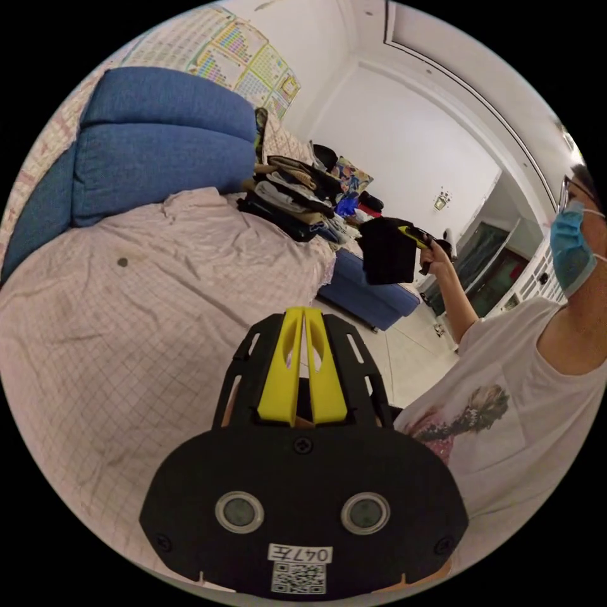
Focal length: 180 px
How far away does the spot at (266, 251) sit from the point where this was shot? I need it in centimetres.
65.2
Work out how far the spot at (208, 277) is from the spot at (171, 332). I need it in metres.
0.182
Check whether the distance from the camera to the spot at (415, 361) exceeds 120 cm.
Yes.
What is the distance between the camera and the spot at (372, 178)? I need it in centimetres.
196.9
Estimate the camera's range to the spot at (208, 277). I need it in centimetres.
40.7
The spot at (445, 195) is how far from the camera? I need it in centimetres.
200.3
